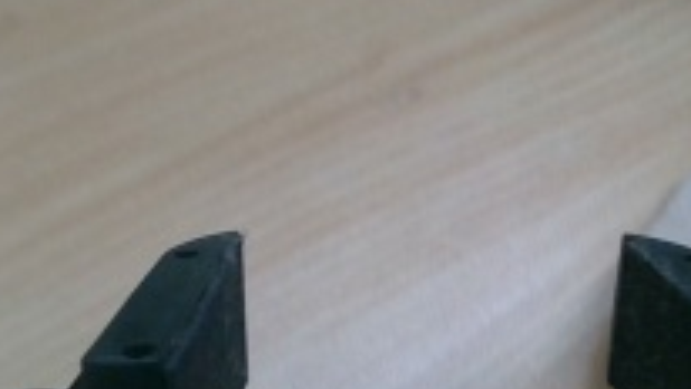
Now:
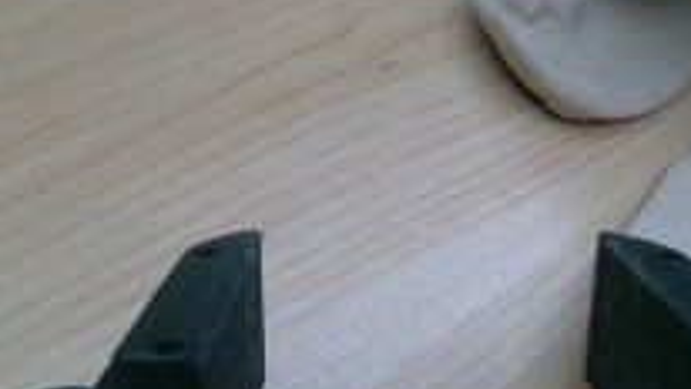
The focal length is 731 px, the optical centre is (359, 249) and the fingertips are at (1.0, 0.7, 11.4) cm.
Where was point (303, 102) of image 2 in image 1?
[339, 126]
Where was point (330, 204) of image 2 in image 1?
[365, 219]
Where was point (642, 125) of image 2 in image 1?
[655, 144]
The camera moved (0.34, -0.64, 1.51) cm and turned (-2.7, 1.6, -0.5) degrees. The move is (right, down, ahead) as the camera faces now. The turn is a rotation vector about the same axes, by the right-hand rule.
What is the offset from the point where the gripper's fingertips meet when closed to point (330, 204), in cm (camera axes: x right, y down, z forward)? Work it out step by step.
In image 1: (365, 219)
Lens distortion: small
With the camera's turn undone = (365, 219) rotated by (2.7, -1.6, 0.5) degrees = (345, 184)
Shift in y = 184 - 204 = -20 px
Pixels from centre = 184 - 249 = -65 px
Depth = (focal length * move down - pixels from centre * move ahead) / shift = (731 * (-0.64) - (-65) * 1.51) / (-20) = (-467.84 - (-98.15)) / (-20) = -369.69 / (-20) = 18.5 cm
Right of the camera = (x - centre x) * depth / focal length = (330 - 359) * 18.5 / 731 = -0.7 cm
Down from the camera = (y - centre y) * depth / focal length = (204 - 249) * 18.5 / 731 = -1.1 cm
From the fingertips = (right, down, depth) - fingertips = (-0.7, -1.1, 18.5) - (1.0, 0.7, 11.4) = (-1.7, -1.8, 7.1) cm
Would the fingertips close on that exact spot? no
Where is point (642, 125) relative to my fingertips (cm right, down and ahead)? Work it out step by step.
In image 1: (655, 144)
Lens distortion: small
With the camera's turn undone = (655, 144) rotated by (2.7, -1.6, 0.5) degrees = (635, 112)
Shift in y = 112 - 125 = -13 px
Pixels from centre = 112 - 249 = -137 px
Depth = (focal length * move down - pixels from centre * move ahead) / shift = (731 * (-0.64) - (-137) * 1.51) / (-13) = (-467.84 - (-206.87)) / (-13) = -260.97 / (-13) = 20.1 cm
Right of the camera = (x - centre x) * depth / focal length = (642 - 359) * 20.1 / 731 = 7.8 cm
Down from the camera = (y - centre y) * depth / focal length = (125 - 249) * 20.1 / 731 = -3.4 cm
From the fingertips = (right, down, depth) - fingertips = (7.8, -3.4, 20.1) - (1.0, 0.7, 11.4) = (6.8, -4.1, 8.7) cm
Would the fingertips close on that exact spot? no
